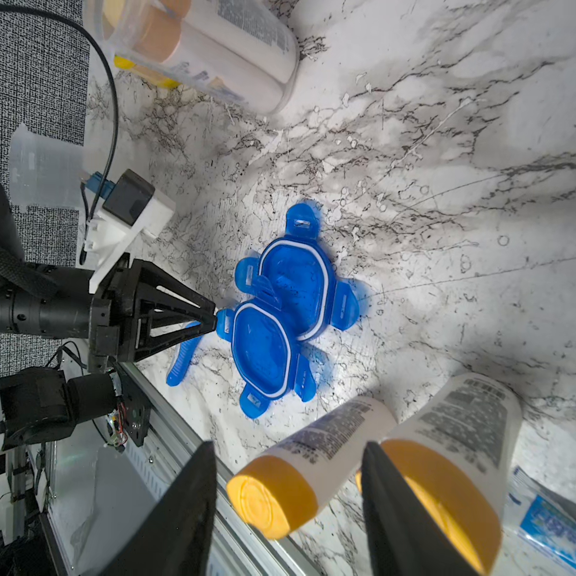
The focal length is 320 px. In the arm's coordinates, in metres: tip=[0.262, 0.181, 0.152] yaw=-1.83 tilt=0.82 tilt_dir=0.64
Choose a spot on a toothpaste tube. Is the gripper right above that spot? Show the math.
Toothpaste tube: at (536, 519)
Where the gripper would land: (435, 368)
Offset right in the picture ~ 0.051 m
Offset up in the picture ~ -0.061 m
Picture right, in the arm's axes = (cos(yaw), sin(yaw)) = (cos(-1.83), sin(-1.83)) = (-0.256, -0.967)
Picture up, in the arm's axes = (-sin(yaw), cos(yaw)) = (0.967, -0.256)
Move = offset right * picture right + offset up * picture up = 0.051 * (-0.256, -0.967) + (-0.061) * (0.967, -0.256) = (-0.072, -0.034) m
Goal = tip + move = (0.262, 0.181) + (-0.072, -0.034) = (0.190, 0.147) m
Distance to move = sqrt((-0.072)**2 + (-0.034)**2) = 0.080 m
Lined up (within 0.02 m)? 0.080 >= 0.02, so no
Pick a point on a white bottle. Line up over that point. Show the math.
White bottle: at (290, 481)
Where the gripper would land: (435, 368)
Offset right in the picture ~ -0.033 m
Offset up in the picture ~ -0.033 m
Picture right, in the arm's axes = (cos(yaw), sin(yaw)) = (cos(-1.83), sin(-1.83)) = (-0.256, -0.967)
Picture up, in the arm's axes = (-sin(yaw), cos(yaw)) = (0.967, -0.256)
Move = offset right * picture right + offset up * picture up = -0.033 * (-0.256, -0.967) + (-0.033) * (0.967, -0.256) = (-0.023, 0.040) m
Goal = tip + move = (0.262, 0.181) + (-0.023, 0.040) = (0.239, 0.221) m
Distance to move = sqrt((-0.023)**2 + 0.040**2) = 0.046 m
Lined up before moving (within 0.02 m)? 0.046 >= 0.02, so no
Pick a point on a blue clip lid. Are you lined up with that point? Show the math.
Blue clip lid: at (318, 301)
Where the gripper would land: (435, 368)
Offset right in the picture ~ -0.086 m
Offset up in the picture ~ 0.037 m
Picture right, in the arm's axes = (cos(yaw), sin(yaw)) = (cos(-1.83), sin(-1.83)) = (-0.256, -0.967)
Picture up, in the arm's axes = (-sin(yaw), cos(yaw)) = (0.967, -0.256)
Move = offset right * picture right + offset up * picture up = -0.086 * (-0.256, -0.967) + 0.037 * (0.967, -0.256) = (0.058, 0.074) m
Goal = tip + move = (0.262, 0.181) + (0.058, 0.074) = (0.320, 0.255) m
Distance to move = sqrt(0.058**2 + 0.074**2) = 0.094 m
Lined up (within 0.02 m)? 0.094 >= 0.02, so no
